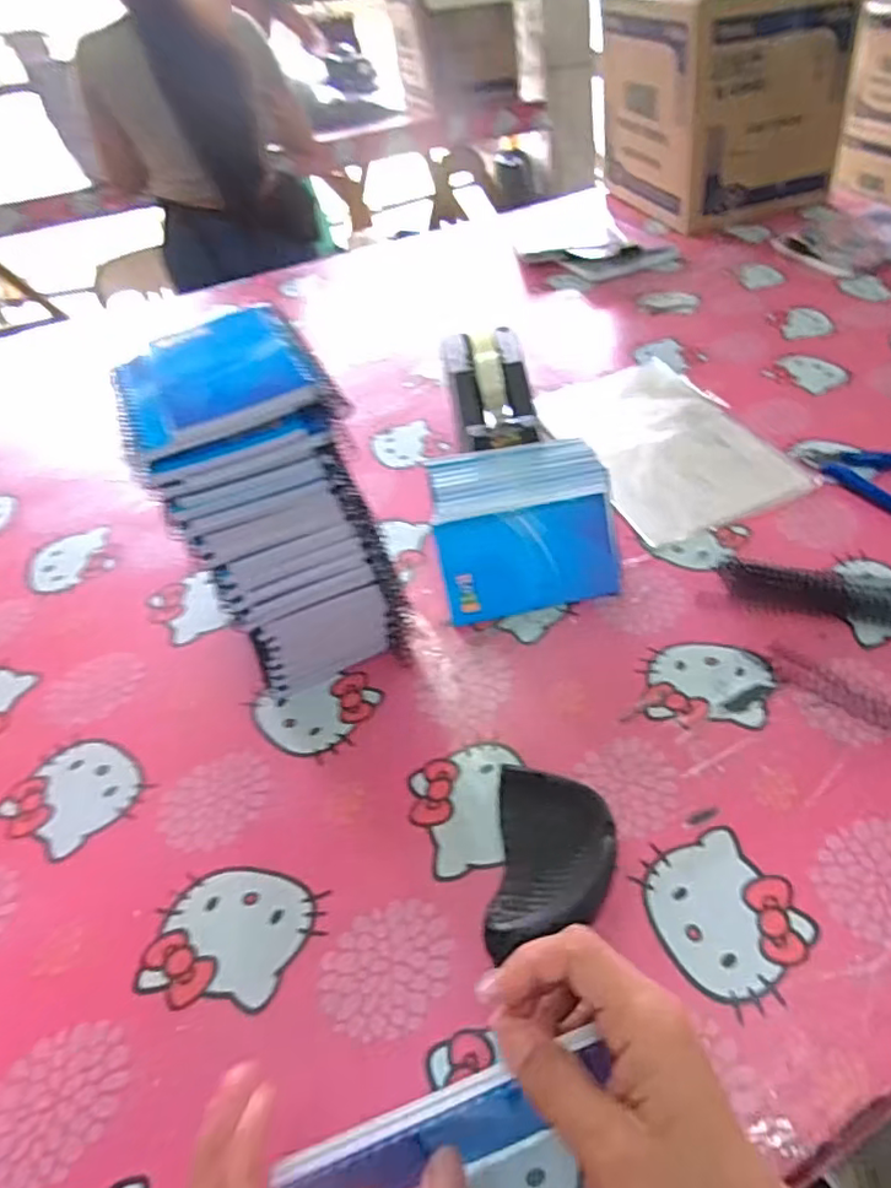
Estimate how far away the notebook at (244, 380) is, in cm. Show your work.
Endpoints: (122, 443), (333, 381)
Real size ≈ 12.8 cm
Size in the image = √((333 − 122)² + (443 − 381)²) = 220 px
Focal length ≈ 690 px
Depth = focal length × real size / size in the image = 690 × 12.8 / 220 = 40.1 cm
